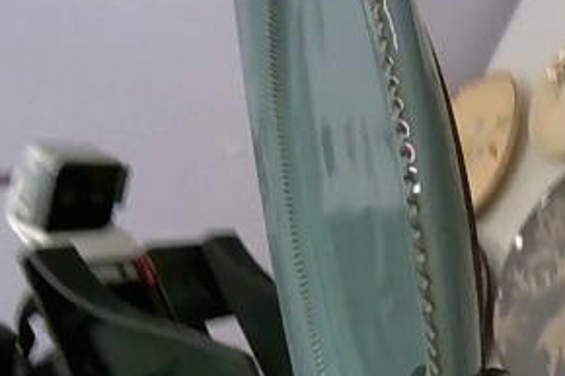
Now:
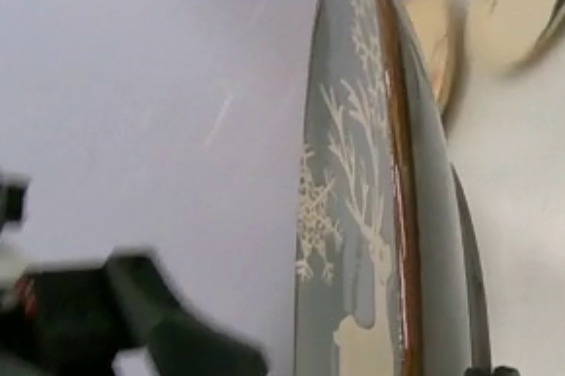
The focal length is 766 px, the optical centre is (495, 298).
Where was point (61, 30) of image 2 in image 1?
[180, 61]
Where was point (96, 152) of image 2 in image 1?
[187, 168]
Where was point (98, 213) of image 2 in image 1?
[178, 220]
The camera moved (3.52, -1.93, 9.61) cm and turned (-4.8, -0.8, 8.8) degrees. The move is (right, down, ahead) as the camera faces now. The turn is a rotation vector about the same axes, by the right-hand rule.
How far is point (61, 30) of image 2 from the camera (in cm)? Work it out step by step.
Same point in image 1: (180, 61)
Lens distortion: too large to triangulate
Estimated depth ≈ 68.9 cm
